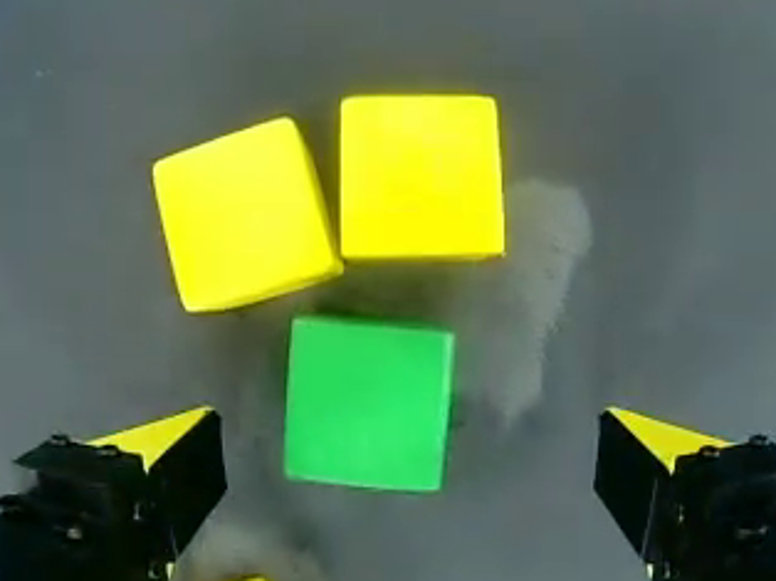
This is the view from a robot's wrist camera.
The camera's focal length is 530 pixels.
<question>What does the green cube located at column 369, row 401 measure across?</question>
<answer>around 28 millimetres</answer>
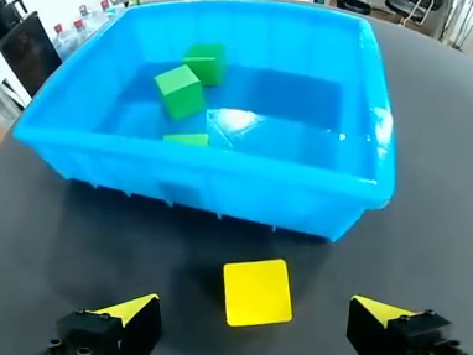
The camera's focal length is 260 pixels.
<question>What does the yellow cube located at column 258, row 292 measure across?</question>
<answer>around 31 millimetres</answer>
